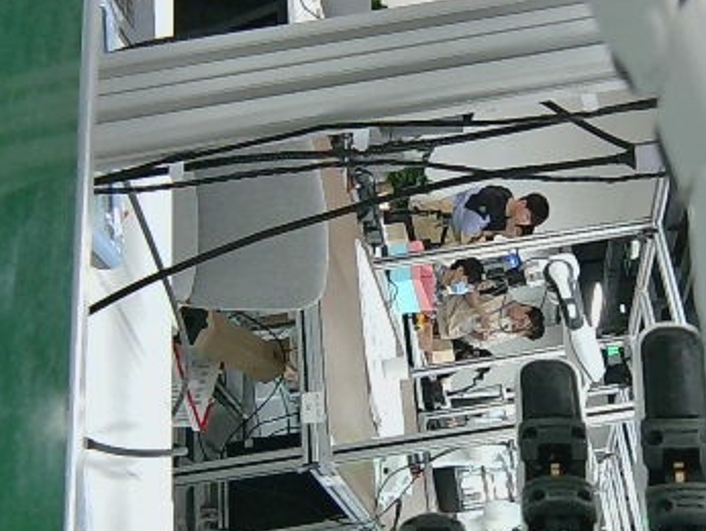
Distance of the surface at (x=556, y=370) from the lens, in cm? About 25.5 centimeters.
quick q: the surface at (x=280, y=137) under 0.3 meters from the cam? No.
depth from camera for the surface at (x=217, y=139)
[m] About 0.552 meters.
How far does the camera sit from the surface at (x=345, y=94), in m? About 0.539 meters.
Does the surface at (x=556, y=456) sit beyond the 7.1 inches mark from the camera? Yes.
